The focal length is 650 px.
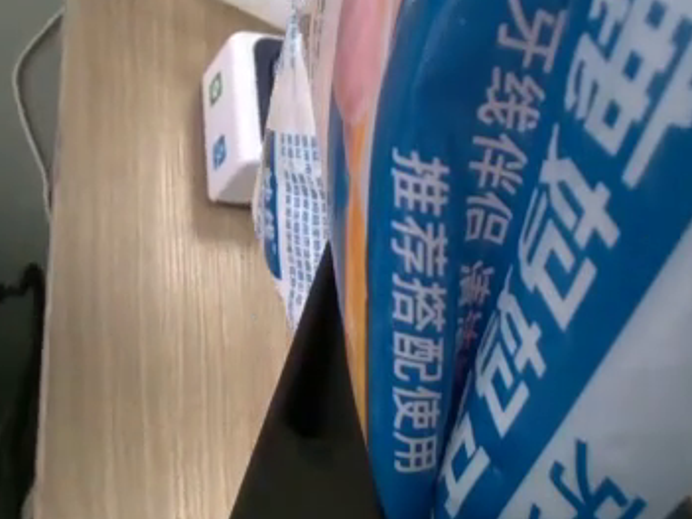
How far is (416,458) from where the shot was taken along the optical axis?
68 mm

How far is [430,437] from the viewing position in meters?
0.07

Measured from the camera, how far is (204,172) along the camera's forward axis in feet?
1.33

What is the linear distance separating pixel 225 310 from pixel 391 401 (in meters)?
0.32

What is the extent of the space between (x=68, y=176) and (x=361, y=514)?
1.115 ft

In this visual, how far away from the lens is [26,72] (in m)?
1.16

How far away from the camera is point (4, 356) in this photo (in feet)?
3.15

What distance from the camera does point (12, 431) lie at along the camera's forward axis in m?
0.93

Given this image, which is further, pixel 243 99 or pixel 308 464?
pixel 243 99

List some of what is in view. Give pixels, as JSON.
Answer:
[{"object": "packet", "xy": [602, 220]}]

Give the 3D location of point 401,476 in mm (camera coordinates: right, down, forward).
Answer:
(6, 23, 69)

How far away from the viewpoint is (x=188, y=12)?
447 millimetres

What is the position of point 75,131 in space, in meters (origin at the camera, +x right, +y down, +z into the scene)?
(-0.154, -0.073, 0.376)

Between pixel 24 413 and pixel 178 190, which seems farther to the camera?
pixel 24 413

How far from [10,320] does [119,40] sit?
0.71 metres

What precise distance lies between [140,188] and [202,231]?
0.140 ft

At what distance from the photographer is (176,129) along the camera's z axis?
0.41 metres

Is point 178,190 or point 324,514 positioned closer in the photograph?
point 324,514
